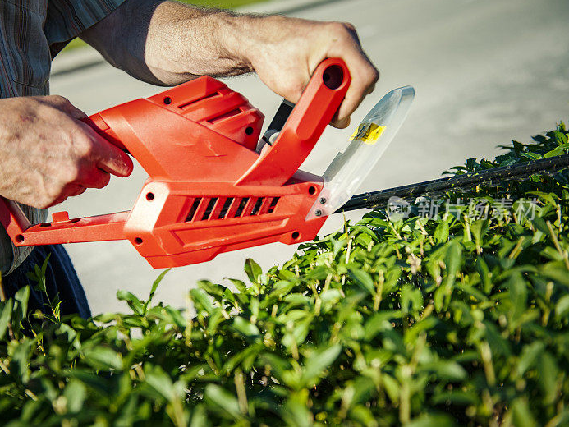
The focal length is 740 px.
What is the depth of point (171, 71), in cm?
96.4
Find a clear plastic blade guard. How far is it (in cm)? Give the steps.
Position in the image: (363, 151)
Edges: (309, 218), (409, 85)
Apparent span = √((409 − 309)² + (218 − 85)²) = 166 px
Physical span ≈ 18.0 cm
Distance from the camera = focal length × physical span / apparent span = 740 × 18.0 / 166 = 80.2 cm
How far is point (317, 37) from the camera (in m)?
0.75
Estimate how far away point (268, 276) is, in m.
0.71
